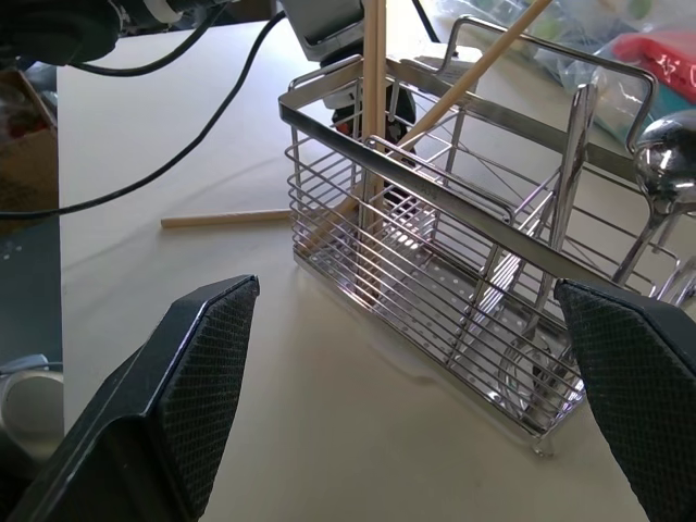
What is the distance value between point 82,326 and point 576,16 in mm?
691

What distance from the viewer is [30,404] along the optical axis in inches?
15.49

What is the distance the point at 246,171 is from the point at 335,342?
20.9 centimetres

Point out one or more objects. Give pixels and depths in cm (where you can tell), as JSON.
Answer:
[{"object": "wire basket", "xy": [457, 295]}, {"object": "pale table", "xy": [273, 413]}, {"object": "black cable", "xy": [166, 166]}, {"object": "metal spoon", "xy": [666, 163], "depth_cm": 18.0}]

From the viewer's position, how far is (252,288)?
0.102m

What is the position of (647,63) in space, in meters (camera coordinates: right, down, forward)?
(0.313, -0.202, 0.434)

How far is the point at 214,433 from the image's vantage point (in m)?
0.074

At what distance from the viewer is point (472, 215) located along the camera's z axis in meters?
0.169

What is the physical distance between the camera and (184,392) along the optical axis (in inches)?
2.49

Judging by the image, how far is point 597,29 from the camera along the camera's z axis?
0.559 metres

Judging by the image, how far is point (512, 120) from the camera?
0.706 feet

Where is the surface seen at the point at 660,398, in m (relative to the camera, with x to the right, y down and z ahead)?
(0.050, 0.022, 0.067)

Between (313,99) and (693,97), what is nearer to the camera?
(313,99)

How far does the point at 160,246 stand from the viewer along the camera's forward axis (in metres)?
0.352

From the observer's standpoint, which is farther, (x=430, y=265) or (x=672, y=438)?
(x=430, y=265)

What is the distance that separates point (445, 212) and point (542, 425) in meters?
0.152

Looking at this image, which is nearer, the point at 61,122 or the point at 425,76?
the point at 425,76

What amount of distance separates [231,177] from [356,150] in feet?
0.766
